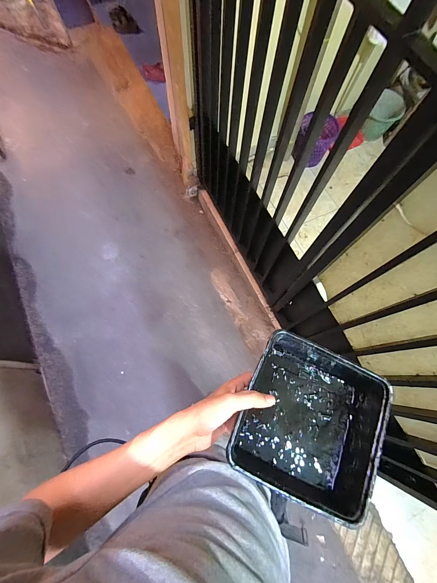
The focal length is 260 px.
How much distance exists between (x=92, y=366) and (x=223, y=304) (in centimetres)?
88.8

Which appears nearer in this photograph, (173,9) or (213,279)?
(173,9)

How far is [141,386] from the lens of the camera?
1.575 m

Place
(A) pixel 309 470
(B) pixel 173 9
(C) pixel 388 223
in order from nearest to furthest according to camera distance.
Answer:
(A) pixel 309 470
(C) pixel 388 223
(B) pixel 173 9

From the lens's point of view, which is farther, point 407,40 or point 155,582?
point 407,40

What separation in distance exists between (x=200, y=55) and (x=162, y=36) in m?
0.436

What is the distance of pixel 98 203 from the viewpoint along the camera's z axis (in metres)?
2.050

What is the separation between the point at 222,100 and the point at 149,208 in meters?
1.083

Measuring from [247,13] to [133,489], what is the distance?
44.99 inches

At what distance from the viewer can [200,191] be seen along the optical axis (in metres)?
1.953

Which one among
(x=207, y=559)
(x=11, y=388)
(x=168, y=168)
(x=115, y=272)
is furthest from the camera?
(x=168, y=168)

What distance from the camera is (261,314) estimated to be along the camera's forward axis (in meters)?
1.663

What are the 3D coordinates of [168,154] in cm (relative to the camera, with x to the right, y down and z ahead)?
(-41.6, -113.0, 214.4)

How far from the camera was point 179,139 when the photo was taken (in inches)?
74.01

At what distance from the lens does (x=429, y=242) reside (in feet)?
1.644

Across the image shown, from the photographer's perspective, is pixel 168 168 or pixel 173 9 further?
pixel 168 168

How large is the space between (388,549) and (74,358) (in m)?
1.948

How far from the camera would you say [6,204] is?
2006 millimetres

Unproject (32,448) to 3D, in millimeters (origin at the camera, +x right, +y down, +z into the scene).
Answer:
(-895, 758, 1250)

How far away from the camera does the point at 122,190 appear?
2.063 m

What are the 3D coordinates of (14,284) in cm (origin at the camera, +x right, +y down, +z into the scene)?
(-137.3, -4.5, 174.2)

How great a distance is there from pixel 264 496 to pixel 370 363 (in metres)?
0.653

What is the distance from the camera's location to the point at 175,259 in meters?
1.832
